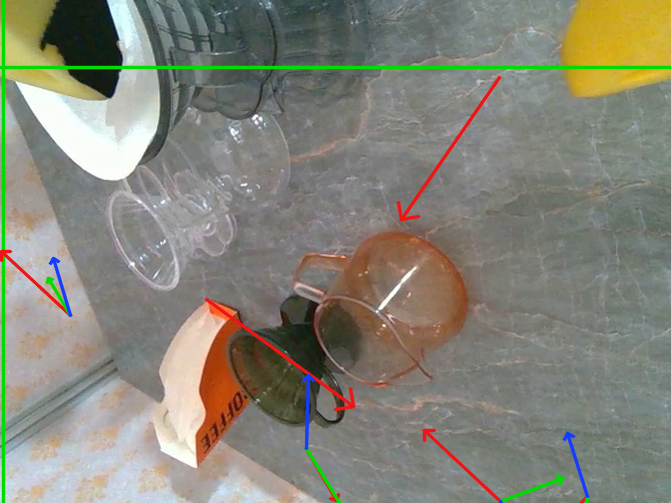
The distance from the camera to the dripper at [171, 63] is 0.182 m.
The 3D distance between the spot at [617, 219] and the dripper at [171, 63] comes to 0.255 m.
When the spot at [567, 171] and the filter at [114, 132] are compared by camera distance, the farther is the spot at [567, 171].
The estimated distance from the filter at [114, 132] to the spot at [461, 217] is 0.226 m.
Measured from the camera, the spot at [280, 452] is 0.653 m away.
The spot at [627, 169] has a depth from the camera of 0.248 m.
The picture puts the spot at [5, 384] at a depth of 0.798 m.
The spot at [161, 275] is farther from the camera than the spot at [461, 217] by 0.138 m.
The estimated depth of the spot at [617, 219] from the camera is 0.262 m.
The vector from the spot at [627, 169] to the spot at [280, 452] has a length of 0.580 m.
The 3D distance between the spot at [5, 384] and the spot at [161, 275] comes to 0.559 m.
